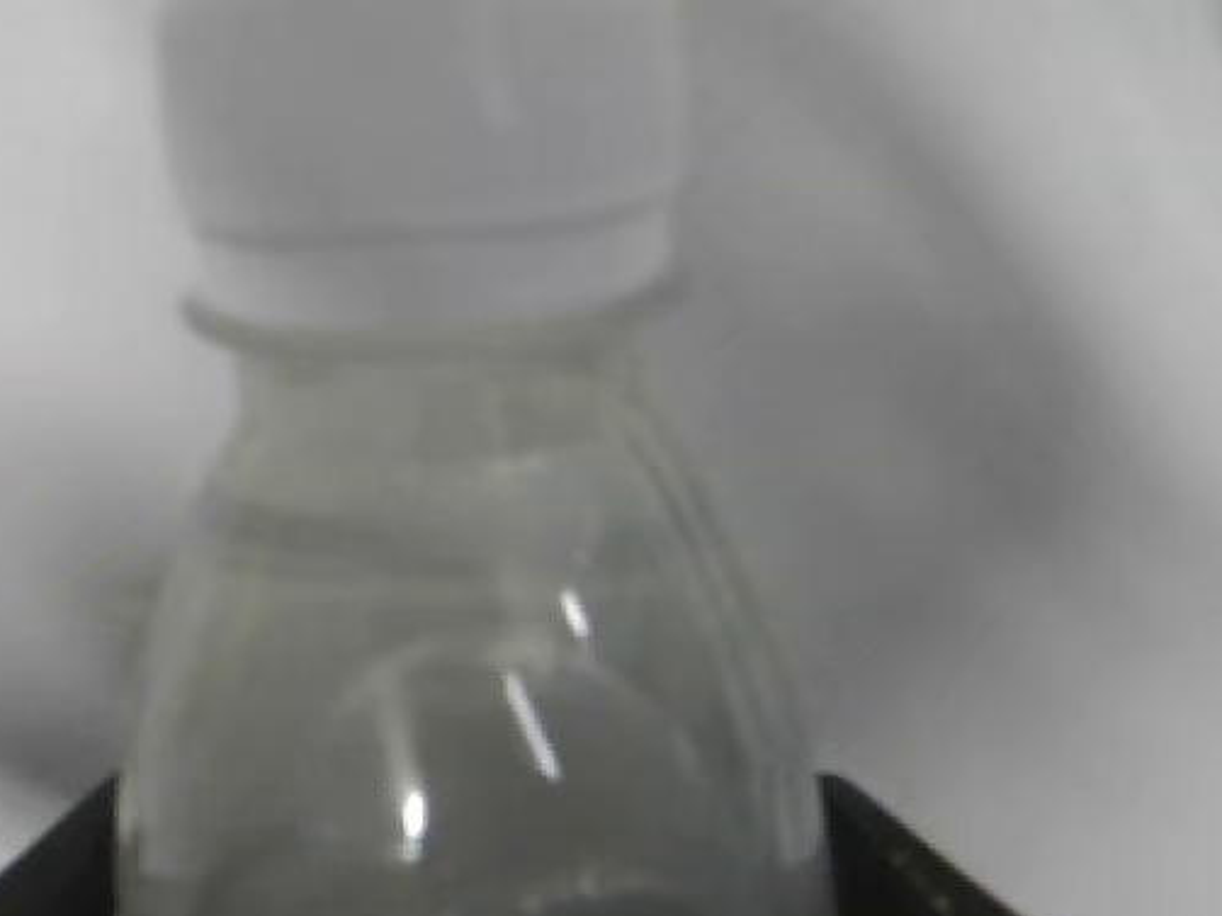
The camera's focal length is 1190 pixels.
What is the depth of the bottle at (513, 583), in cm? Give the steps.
True size ~ 5.8 cm
Opposite edges: (166, 583), (739, 583)
Apparent size = 739 - 166 = 573 px
Depth = focal length * true size / apparent size = 1190 * 5.8 / 573 = 12.0 cm
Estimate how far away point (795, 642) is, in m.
0.125
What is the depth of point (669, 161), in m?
0.105
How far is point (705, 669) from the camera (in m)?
0.127
